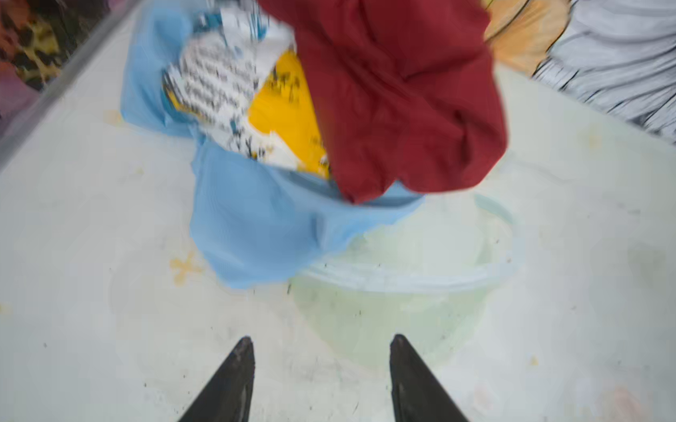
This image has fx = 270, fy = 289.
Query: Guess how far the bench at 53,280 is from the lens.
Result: About 17.8 centimeters.
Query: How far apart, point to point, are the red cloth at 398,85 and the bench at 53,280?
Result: About 26.3 centimeters.
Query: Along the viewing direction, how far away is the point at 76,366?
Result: About 16.9 centimeters.
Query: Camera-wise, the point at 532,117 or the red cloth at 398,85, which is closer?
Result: The red cloth at 398,85.
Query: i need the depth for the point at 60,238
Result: About 18.5 centimeters.
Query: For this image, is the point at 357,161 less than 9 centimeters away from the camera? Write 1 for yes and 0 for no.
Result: 0
